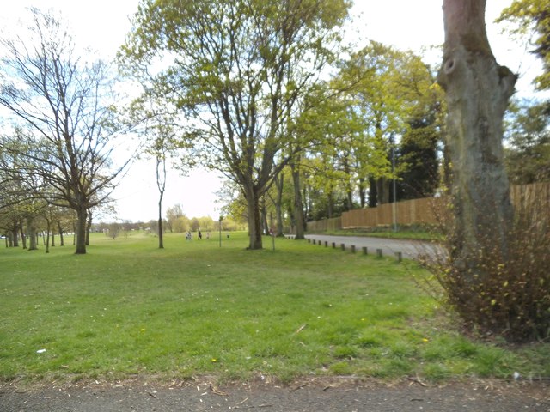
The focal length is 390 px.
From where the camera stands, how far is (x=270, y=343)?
4824 mm

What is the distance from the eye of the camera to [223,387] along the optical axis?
3.78m

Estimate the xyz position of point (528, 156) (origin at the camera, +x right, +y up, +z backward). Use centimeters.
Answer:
(1186, 232, -1820)

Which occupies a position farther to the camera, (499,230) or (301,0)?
(301,0)

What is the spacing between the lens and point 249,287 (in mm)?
9672

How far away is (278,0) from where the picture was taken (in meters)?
17.8

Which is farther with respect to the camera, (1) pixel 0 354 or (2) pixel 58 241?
(2) pixel 58 241

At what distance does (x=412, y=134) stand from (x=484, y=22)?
95.4 ft

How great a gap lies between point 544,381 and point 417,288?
191 inches

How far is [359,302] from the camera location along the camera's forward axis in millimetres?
7184

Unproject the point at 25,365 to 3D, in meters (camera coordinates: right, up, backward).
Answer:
(-2.95, -1.88, -4.59)

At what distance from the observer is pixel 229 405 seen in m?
3.41

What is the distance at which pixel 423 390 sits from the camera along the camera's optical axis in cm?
355

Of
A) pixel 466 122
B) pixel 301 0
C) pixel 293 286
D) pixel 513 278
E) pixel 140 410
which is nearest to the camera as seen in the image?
pixel 140 410

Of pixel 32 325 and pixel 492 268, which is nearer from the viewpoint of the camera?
pixel 492 268

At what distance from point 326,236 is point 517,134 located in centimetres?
2123

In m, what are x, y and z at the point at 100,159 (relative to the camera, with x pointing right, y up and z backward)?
(-12.55, 3.36, -27.88)

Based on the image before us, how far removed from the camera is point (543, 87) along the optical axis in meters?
15.5

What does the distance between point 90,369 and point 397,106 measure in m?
18.5

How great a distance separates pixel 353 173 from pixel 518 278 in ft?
65.7

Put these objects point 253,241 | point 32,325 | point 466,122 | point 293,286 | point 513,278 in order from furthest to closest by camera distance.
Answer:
point 253,241, point 293,286, point 32,325, point 466,122, point 513,278

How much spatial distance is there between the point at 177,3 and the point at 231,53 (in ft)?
10.8

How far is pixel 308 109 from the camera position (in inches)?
750
